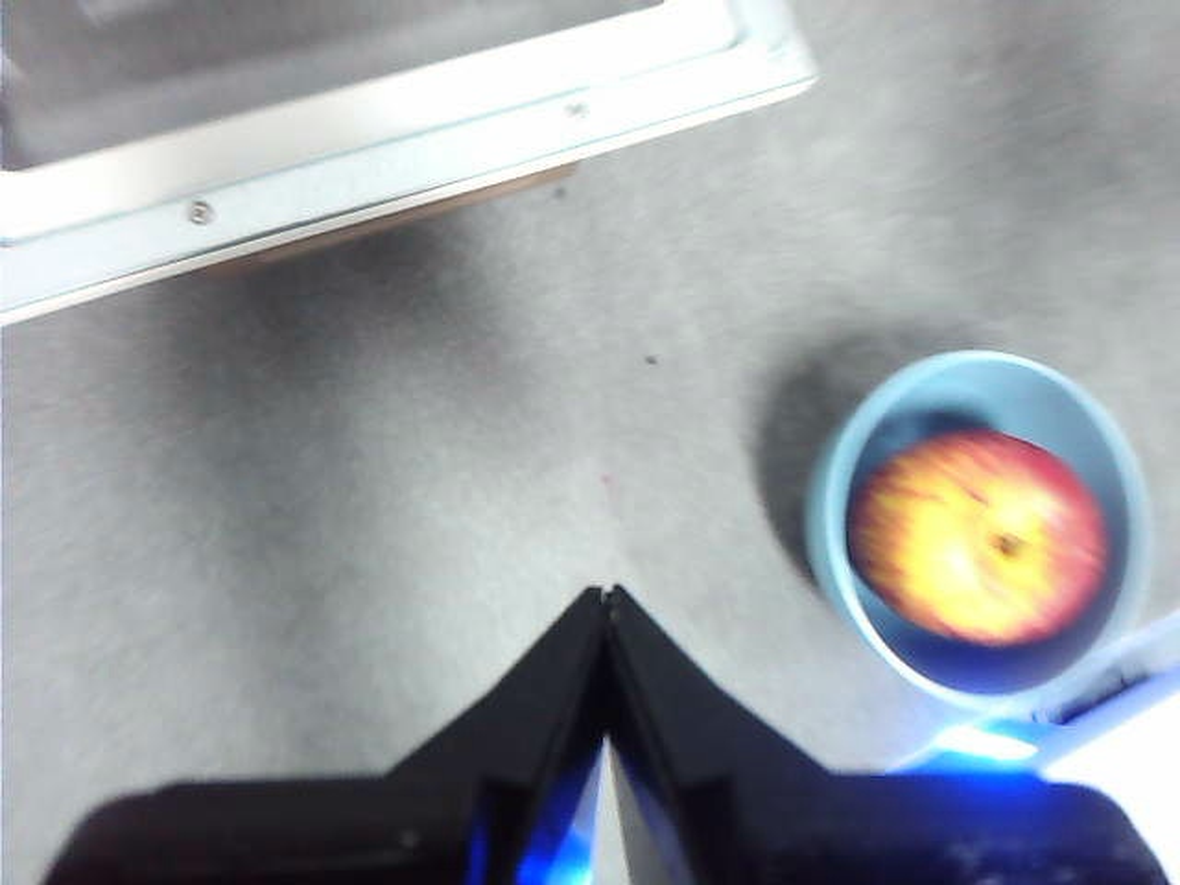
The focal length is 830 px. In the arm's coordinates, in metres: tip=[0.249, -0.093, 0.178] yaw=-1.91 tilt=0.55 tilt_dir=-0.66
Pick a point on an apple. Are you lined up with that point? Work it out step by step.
Apple: at (978, 533)
Spot straight below the gripper: (516, 593)
Offset right in the picture ~ 0.141 m
Offset up in the picture ~ 0.018 m
Picture right, in the arm's axes = (cos(yaw), sin(yaw)) = (cos(-1.91), sin(-1.91)) = (-0.333, -0.943)
Picture up, in the arm's axes = (-sin(yaw), cos(yaw)) = (0.943, -0.333)
Move = offset right * picture right + offset up * picture up = 0.141 * (-0.333, -0.943) + 0.018 * (0.943, -0.333) = (-0.030, -0.139) m
Goal = tip + move = (0.249, -0.093) + (-0.030, -0.139) = (0.219, -0.232) m
Length of the move = sqrt((-0.030)**2 + (-0.139)**2) = 0.142 m
Lined up (within 0.02 m)? 0.142 >= 0.02, so no
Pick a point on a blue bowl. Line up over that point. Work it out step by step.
Blue bowl: at (965, 388)
Spot straight below the gripper: (516, 593)
Offset right in the picture ~ 0.160 m
Offset up in the picture ~ 0.072 m
Picture right, in the arm's axes = (cos(yaw), sin(yaw)) = (cos(-1.91), sin(-1.91)) = (-0.333, -0.943)
Picture up, in the arm's axes = (-sin(yaw), cos(yaw)) = (0.943, -0.333)
Move = offset right * picture right + offset up * picture up = 0.160 * (-0.333, -0.943) + 0.072 * (0.943, -0.333) = (0.015, -0.175) m
Goal = tip + move = (0.249, -0.093) + (0.015, -0.175) = (0.264, -0.268) m
Length of the move = sqrt(0.015**2 + (-0.175)**2) = 0.176 m
Lined up already (within 0.02 m)? 0.176 >= 0.02, so no
